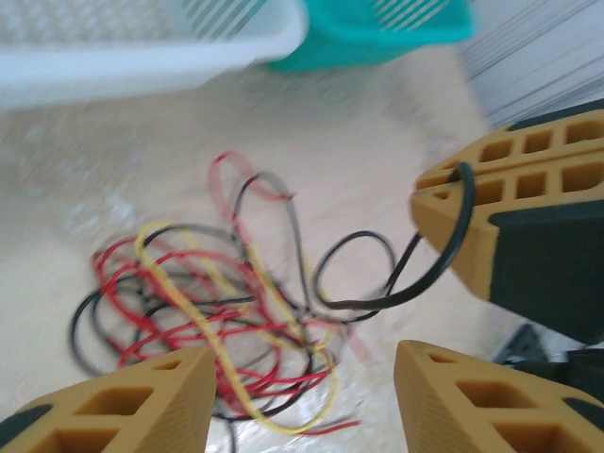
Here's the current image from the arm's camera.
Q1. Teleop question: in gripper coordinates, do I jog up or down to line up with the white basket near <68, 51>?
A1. Move the gripper up.

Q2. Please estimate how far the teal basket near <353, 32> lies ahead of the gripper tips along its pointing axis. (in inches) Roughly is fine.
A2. About 10 inches, forward only.

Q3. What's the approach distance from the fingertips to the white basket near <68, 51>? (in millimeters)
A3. It's 111 millimeters.

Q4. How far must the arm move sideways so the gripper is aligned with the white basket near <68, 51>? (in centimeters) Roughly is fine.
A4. 11 centimeters left or so.

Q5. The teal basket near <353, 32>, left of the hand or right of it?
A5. Right.

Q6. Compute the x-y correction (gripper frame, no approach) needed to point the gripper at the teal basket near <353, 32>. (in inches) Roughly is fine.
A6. It's 2 inches right and 3 inches up in the gripper's frame.

